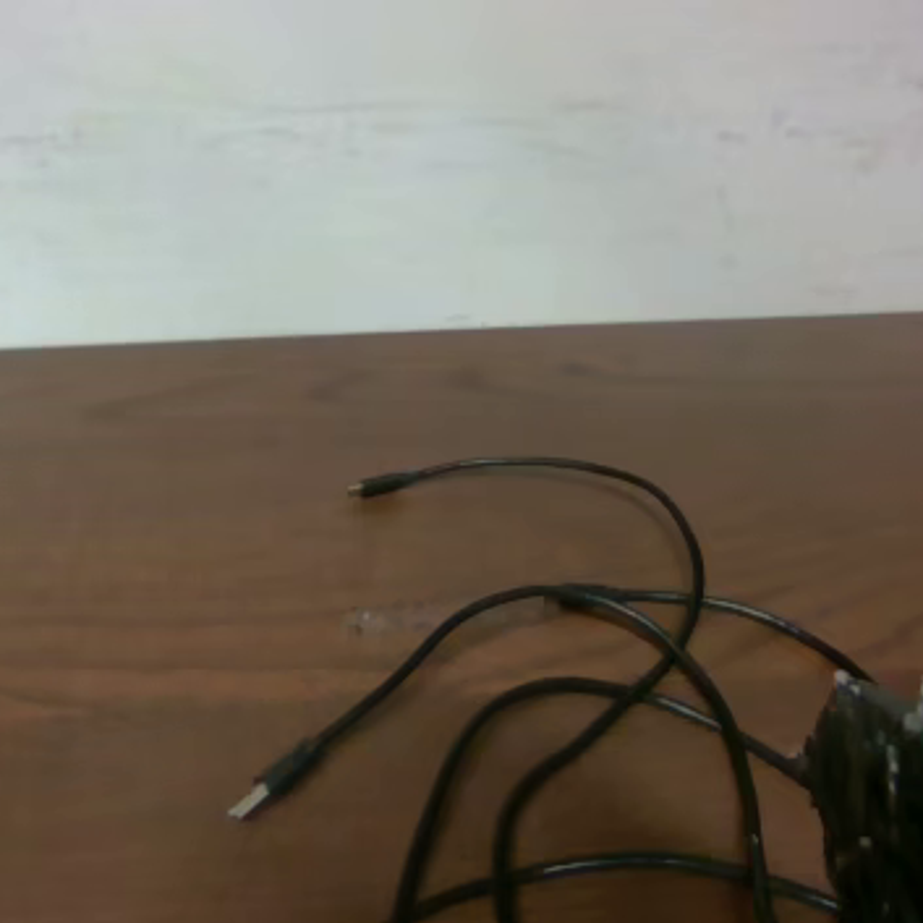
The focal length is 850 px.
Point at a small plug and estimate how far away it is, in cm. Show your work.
Location: (291, 767)
Endpoints: (234, 817), (316, 747)
Size in pixels = √((316 − 234)² + (817 − 747)²) = 108 px
Actual size ≈ 3.6 cm
Distance from the camera = focal length × actual size ÷ size in pixels = 850 × 3.6 ÷ 108 = 28.3 cm
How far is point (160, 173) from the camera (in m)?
0.552
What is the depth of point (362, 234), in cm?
57.9
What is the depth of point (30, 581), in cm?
38.6
